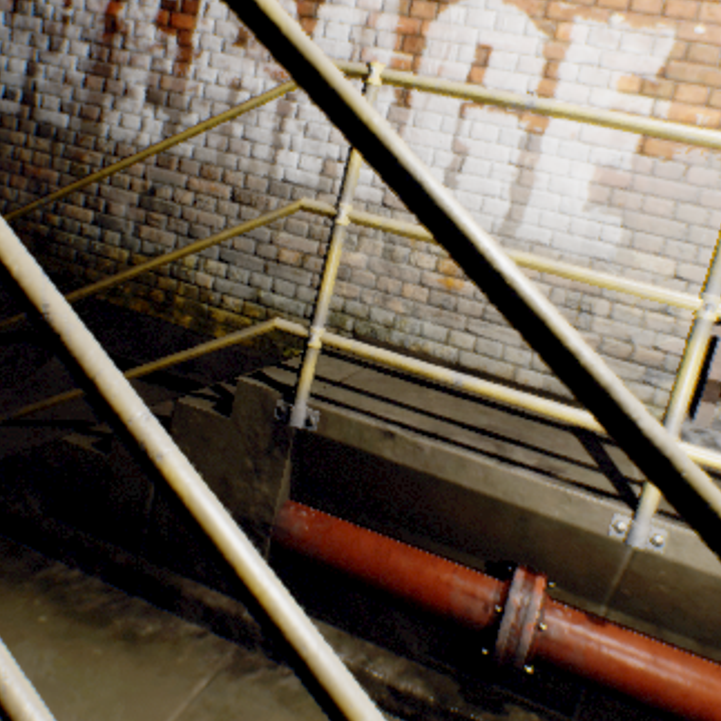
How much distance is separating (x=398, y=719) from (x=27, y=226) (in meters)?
3.81

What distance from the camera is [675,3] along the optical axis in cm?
322

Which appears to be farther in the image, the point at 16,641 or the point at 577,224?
the point at 577,224

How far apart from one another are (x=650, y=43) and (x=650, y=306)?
1290 mm

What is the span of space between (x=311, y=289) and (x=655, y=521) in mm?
2362

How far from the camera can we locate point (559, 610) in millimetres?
2613

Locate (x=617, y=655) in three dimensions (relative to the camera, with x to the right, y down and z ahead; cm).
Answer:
(87, 98, 252)

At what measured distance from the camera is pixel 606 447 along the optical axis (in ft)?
10.0

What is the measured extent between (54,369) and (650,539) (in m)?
3.41

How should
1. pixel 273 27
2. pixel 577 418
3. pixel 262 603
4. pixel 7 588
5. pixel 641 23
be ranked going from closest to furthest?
pixel 273 27 < pixel 262 603 < pixel 577 418 < pixel 7 588 < pixel 641 23

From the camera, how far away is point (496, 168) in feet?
12.1

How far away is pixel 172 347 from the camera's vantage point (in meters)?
4.40

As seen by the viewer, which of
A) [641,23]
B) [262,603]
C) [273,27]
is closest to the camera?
[273,27]

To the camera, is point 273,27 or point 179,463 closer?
point 273,27

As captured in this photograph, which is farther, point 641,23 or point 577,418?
point 641,23

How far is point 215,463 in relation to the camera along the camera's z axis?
289 cm

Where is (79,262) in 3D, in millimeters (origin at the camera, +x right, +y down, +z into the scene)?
(-1834, -667, 4653)

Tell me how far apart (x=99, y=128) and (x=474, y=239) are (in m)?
4.40

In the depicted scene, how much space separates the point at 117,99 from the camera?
14.3ft

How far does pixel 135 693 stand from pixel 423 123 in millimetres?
2905

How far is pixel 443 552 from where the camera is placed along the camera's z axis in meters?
2.90

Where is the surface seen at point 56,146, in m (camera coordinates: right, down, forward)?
(-1.97, -1.42, 4.57)

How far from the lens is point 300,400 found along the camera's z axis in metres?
2.69
